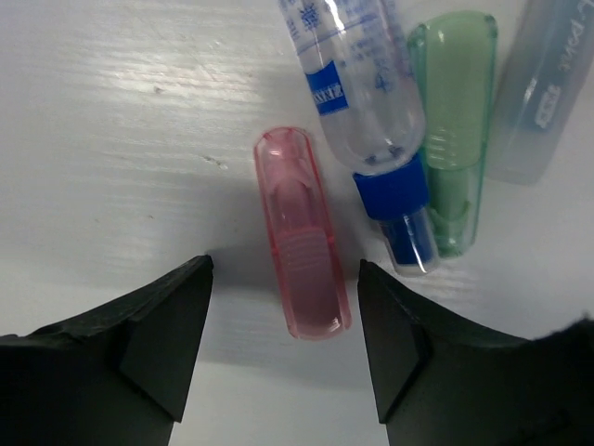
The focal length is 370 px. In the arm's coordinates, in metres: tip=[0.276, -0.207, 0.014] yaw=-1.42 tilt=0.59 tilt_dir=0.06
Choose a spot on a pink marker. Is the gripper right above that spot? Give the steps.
Pink marker: at (305, 251)
Going straight down, the gripper lands at: (282, 267)
Error right in the image ≈ 0.009 m
Error up in the image ≈ 0.011 m
Image right, in the arm's axes = (cos(yaw), sin(yaw)) = (cos(-1.42), sin(-1.42)) = (0.150, -0.989)
Image up, in the arm's axes = (-sin(yaw), cos(yaw)) = (0.989, 0.150)
Move = error right × image right + error up × image up = 0.009 × (0.150, -0.989) + 0.011 × (0.989, 0.150) = (0.012, -0.007) m
New position = tip + move = (0.276, -0.207) + (0.012, -0.007) = (0.288, -0.214) m
Length of the move = √(0.012² + (-0.007)²) = 0.014 m
Lined up (within 0.02 m)? 0.014 < 0.02, so yes
